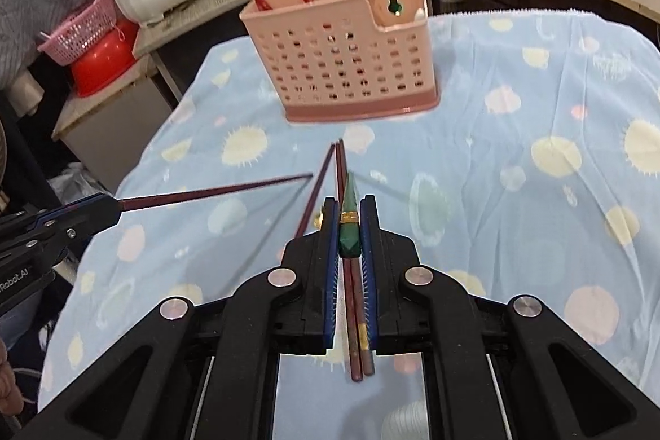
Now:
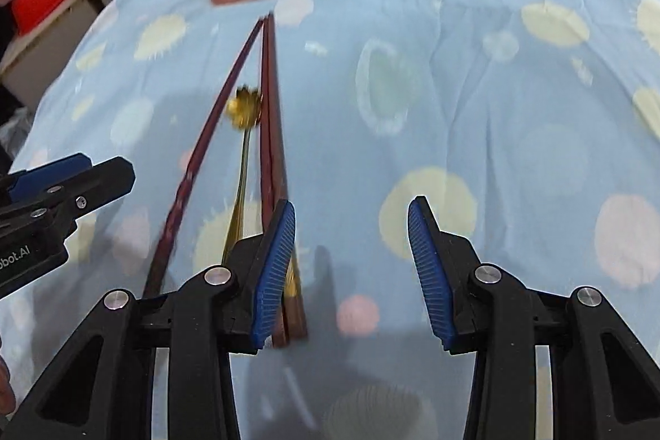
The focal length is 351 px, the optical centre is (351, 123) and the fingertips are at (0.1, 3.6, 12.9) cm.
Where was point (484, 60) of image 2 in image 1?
[500, 190]
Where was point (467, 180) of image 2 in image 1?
[481, 278]
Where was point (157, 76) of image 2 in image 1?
[247, 181]
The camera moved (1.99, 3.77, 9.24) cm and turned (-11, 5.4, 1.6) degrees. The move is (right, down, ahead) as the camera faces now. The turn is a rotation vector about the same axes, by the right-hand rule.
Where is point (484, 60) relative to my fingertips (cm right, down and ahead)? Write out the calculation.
Same point in image 1: (500, 190)
Lens distortion: too large to triangulate
Depth by eye ≈ 20.3 cm
Right of the camera ≈ 8.2 cm
Down from the camera ≈ -3.9 cm
Offset = (right, down, depth) − fingertips = (8.2, -3.9, 20.3) − (0.1, 3.6, 12.9) = (8.1, -7.5, 7.4) cm
Would the fingertips close on that exact spot? no
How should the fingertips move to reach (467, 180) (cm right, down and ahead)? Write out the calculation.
Same point in image 1: (481, 278)
Lens distortion: too large to triangulate
Depth by eye ≈ 16.3 cm
Right of the camera ≈ 5.7 cm
Down from the camera ≈ 2.7 cm
Offset = (right, down, depth) − fingertips = (5.7, 2.7, 16.3) − (0.1, 3.6, 12.9) = (5.6, -0.9, 3.4) cm
Would the fingertips close on that exact spot? no
